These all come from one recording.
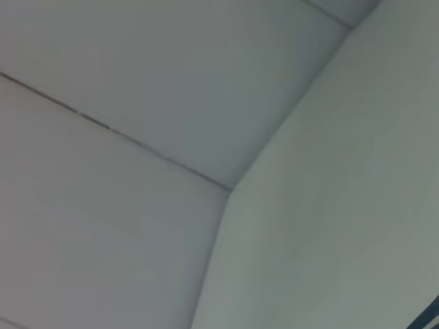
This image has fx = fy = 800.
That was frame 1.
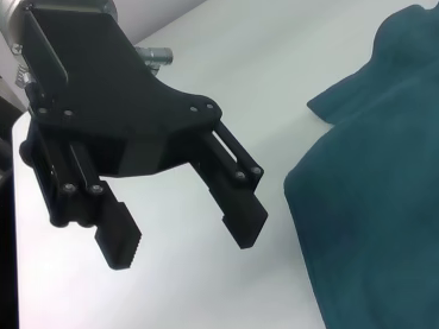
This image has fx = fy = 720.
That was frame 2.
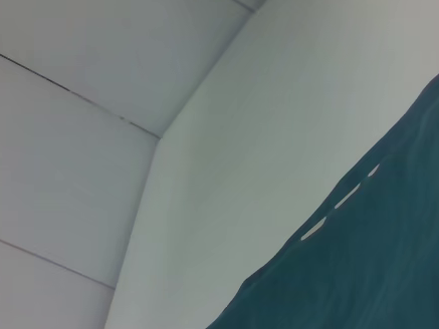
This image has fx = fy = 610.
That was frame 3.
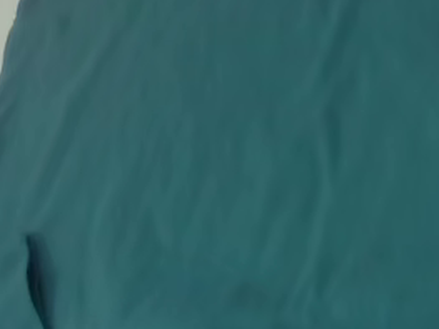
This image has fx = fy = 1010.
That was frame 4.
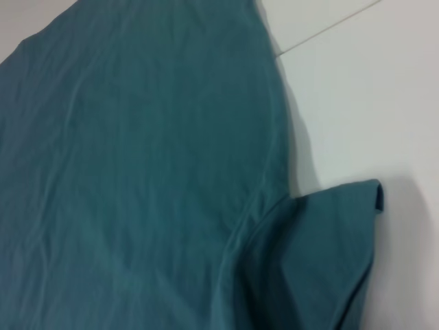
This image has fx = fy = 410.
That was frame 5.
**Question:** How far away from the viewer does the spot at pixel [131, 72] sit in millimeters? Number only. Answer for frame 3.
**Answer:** 1183

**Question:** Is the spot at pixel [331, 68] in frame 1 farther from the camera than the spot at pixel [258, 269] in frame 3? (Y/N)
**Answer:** Y

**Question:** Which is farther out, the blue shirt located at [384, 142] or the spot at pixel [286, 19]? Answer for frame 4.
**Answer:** spot at pixel [286, 19]

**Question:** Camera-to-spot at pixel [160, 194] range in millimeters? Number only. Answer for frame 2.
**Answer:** 565

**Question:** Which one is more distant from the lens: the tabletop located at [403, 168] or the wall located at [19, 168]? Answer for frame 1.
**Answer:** wall

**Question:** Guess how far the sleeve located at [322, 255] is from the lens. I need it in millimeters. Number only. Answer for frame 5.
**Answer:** 233

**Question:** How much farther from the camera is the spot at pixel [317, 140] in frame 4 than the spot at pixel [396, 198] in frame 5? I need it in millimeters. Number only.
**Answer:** 188

